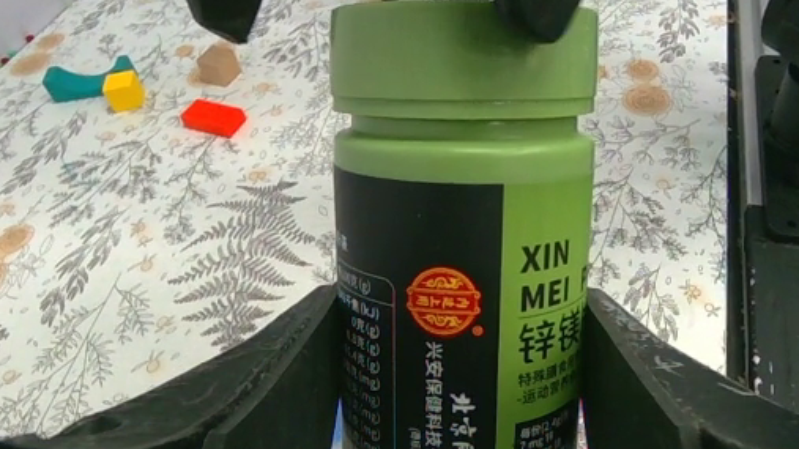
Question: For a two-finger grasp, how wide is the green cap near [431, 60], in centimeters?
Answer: Probably around 1.8 centimeters.

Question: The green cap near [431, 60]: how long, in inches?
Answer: I'd put the green cap near [431, 60] at 1.8 inches.

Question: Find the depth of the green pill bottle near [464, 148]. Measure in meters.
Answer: Roughly 0.107 meters from the viewpoint.

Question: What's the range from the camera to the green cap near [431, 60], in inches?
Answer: 4.1 inches or so.

